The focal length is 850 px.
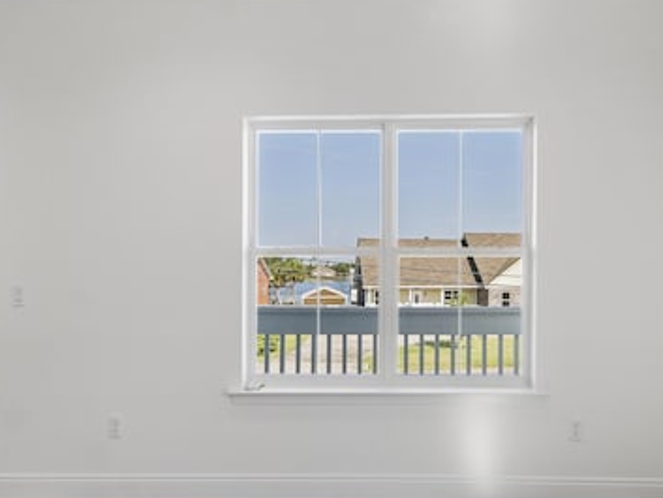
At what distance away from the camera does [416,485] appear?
14.8 feet

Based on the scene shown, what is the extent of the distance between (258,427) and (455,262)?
140cm

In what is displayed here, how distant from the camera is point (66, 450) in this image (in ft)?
14.7

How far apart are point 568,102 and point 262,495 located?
103 inches

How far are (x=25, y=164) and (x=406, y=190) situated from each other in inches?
81.5

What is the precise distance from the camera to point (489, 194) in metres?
4.73

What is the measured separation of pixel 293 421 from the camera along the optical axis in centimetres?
452

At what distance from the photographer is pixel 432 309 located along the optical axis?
15.6 feet

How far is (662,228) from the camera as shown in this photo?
4.52 meters

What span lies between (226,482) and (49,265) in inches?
58.3

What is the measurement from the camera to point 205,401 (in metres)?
4.50

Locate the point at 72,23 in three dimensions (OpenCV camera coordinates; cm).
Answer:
(-138, -120, 449)

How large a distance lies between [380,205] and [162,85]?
1348mm

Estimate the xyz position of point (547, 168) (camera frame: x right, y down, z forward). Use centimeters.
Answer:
(112, -42, 454)

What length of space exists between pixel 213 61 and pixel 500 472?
104 inches

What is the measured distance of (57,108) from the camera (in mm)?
4492

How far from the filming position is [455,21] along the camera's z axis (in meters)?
4.54

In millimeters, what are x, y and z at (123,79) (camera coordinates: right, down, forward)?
(-1112, -901, 4502)
